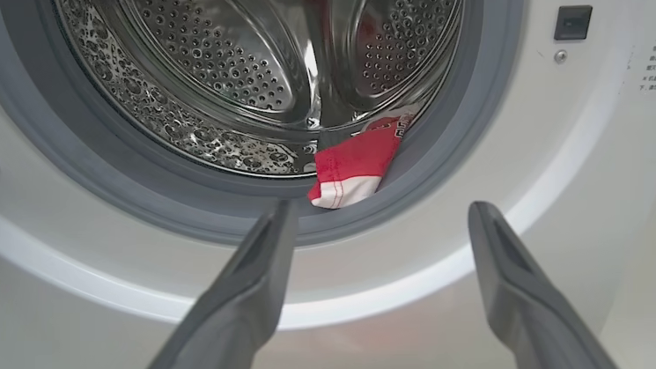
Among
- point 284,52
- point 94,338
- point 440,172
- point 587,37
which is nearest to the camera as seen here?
point 587,37

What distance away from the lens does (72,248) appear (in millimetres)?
345

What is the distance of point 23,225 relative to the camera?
0.33 meters

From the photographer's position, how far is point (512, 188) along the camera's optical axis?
0.31m

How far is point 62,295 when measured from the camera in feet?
1.13

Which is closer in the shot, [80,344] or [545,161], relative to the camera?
[545,161]

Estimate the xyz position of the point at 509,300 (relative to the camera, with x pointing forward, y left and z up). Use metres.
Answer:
(0.072, -0.032, -0.021)

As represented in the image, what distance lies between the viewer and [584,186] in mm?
290

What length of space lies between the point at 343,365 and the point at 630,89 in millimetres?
330

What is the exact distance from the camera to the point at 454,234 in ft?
1.11

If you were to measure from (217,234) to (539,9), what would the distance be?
0.27m

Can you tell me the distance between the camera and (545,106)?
0.906 feet

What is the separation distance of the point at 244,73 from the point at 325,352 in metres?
0.41

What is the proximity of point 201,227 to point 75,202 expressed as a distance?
8.5 centimetres

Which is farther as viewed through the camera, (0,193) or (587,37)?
(0,193)

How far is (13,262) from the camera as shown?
0.33m

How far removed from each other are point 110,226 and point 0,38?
0.14 meters

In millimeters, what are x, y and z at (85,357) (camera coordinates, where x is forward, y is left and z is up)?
(386, 201, -145)

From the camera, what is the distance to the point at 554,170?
0.29 meters

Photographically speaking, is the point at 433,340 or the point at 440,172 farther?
the point at 433,340

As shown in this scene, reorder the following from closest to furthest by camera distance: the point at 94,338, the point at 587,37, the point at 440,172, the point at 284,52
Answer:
the point at 587,37 → the point at 440,172 → the point at 94,338 → the point at 284,52

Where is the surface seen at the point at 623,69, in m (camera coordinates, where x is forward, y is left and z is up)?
(0.244, -0.186, 0.073)

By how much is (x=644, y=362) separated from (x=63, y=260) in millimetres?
670
